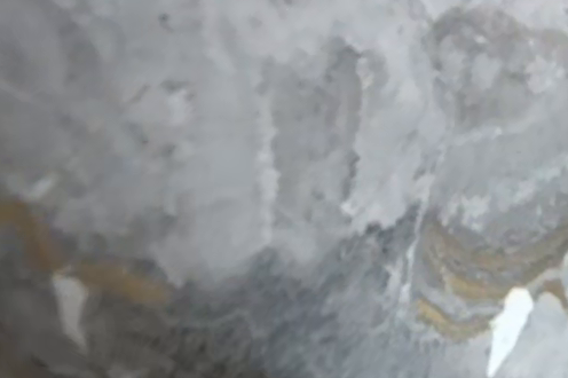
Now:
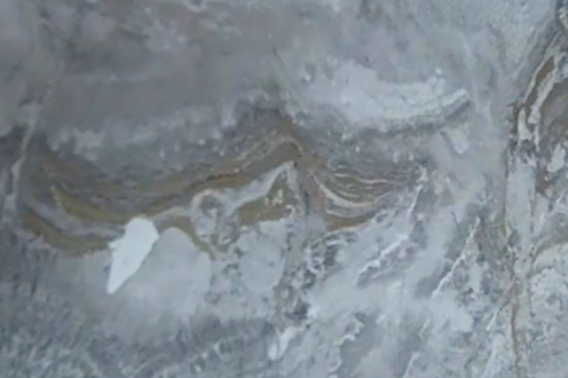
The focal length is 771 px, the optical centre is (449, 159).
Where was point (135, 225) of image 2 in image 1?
[514, 296]
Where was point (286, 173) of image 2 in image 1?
out of view
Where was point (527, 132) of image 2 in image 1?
out of view
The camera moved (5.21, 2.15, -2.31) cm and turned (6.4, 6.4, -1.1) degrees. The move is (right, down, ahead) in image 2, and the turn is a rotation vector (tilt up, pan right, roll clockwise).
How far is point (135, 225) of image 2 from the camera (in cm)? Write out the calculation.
Match in image 1: (514, 296)
Lens distortion: small, but non-square pixels can throw off triangulation
Estimated depth ≈ 13.7 cm
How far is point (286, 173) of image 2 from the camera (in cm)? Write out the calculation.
Match in image 1: out of view, so can't triangulate
Estimated depth ≈ 15.7 cm
